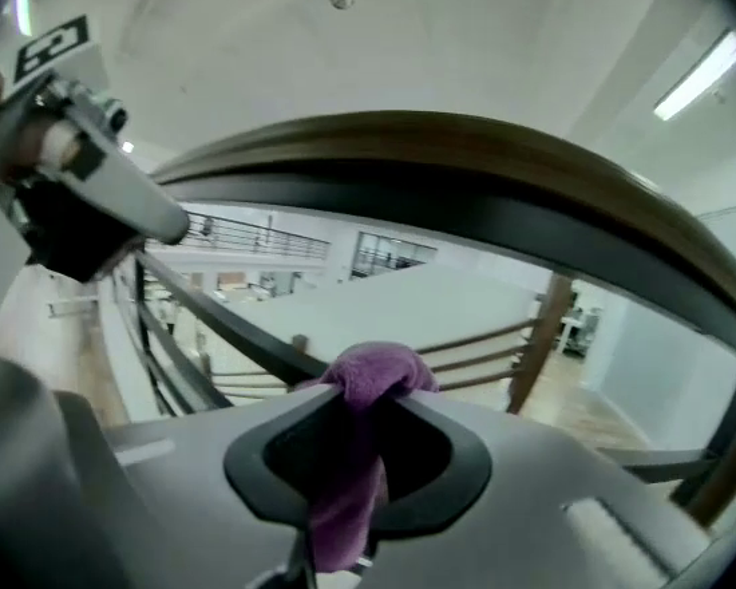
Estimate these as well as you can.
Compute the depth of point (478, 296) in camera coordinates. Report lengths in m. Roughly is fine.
1.4 m.
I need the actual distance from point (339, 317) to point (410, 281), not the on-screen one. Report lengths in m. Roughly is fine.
Somewhere around 0.7 m.
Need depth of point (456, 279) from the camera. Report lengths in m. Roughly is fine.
Maybe 1.5 m.
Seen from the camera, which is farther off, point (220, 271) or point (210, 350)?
Point (220, 271) is further away.
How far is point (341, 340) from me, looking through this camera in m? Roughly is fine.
It's 1.9 m away.
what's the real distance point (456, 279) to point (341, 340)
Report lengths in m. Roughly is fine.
1.2 m or so.
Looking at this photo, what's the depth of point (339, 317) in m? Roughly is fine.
Around 1.9 m.
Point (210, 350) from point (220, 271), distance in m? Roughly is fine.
Roughly 2.3 m in a straight line.
